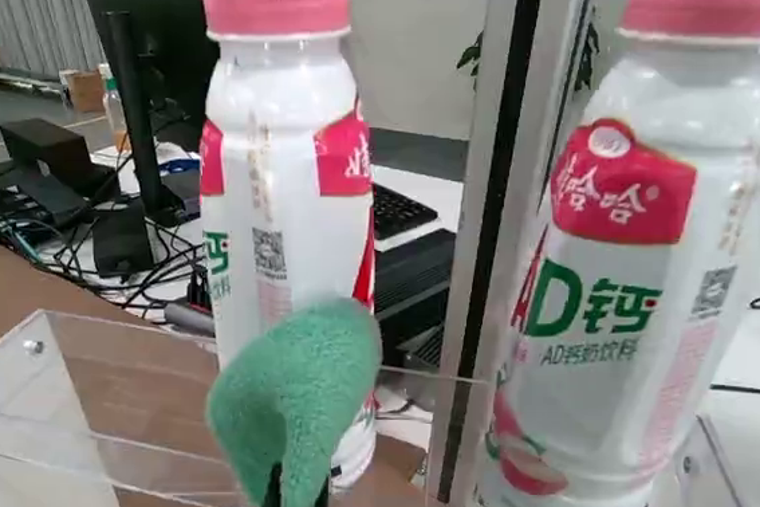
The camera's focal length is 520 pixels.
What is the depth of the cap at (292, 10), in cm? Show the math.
Real size ≈ 3.7 cm
Opposite edges: (205, 10), (347, 10)
Size in the image = 347 - 205 = 142 px
Distance from the camera = focal length * real size / size in the image = 520 * 3.7 / 142 = 13.5 cm
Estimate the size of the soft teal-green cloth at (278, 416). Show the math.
Real size ≈ 6.4 cm
Opposite edges: (243, 487), (336, 299)
Size in the image = sqrt((336 - 243)^2 + (487 - 299)^2) = 210 px
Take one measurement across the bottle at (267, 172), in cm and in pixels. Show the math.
Real size ≈ 5.1 cm
Opposite edges: (201, 174), (370, 169)
Size in the image = sqrt((370 - 201)^2 + (174 - 169)^2) = 169 px
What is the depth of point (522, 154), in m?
0.259
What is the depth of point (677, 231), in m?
0.126
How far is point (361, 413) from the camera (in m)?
0.205
